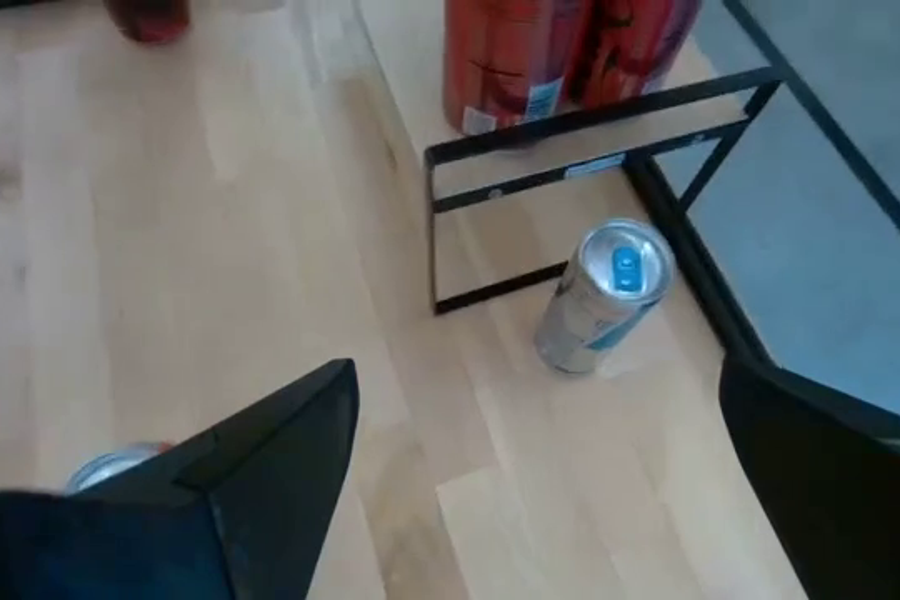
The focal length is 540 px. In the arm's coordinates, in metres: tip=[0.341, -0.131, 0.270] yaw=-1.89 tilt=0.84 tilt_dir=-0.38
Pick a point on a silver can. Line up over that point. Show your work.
Silver can: pixel (605, 297)
Where the gripper would land: (472, 521)
Offset right in the picture ≈ 0.062 m
Offset up in the picture ≈ 0.099 m
Picture right, in the arm's axes = (cos(yaw), sin(yaw)) = (cos(-1.89), sin(-1.89)) = (-0.314, -0.949)
Picture up, in the arm's axes = (-sin(yaw), cos(yaw)) = (0.949, -0.314)
Move = offset right * picture right + offset up * picture up = 0.062 * (-0.314, -0.949) + 0.099 * (0.949, -0.314) = (0.074, -0.090) m
Target = tip + move = (0.341, -0.131) + (0.074, -0.090) = (0.415, -0.221) m
Length of the move = sqrt(0.074^2 + (-0.090)^2) = 0.117 m
Lined up before the move (within 0.02 m)? 0.117 >= 0.02, so no
